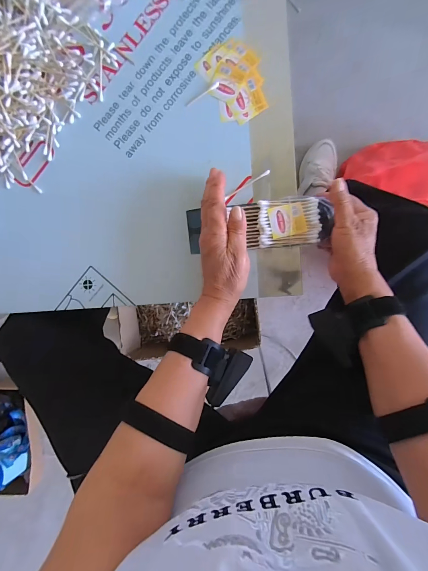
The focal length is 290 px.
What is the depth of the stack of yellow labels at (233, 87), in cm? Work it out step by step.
Edges: (228, 40), (228, 121)
True size ≈ 10.5 cm
Apparent size = 121 - 40 = 81 px
Distance = focal length · true size / apparent size = 290 · 10.5 / 81 = 37.6 cm
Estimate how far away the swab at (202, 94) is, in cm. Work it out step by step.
Edges: (187, 103), (219, 84)
True size ≈ 4.9 cm
Apparent size = √((219 - 187)² + (103 - 84)²) = 37 px
Distance = focal length · true size / apparent size = 290 · 4.9 / 37 = 38.4 cm
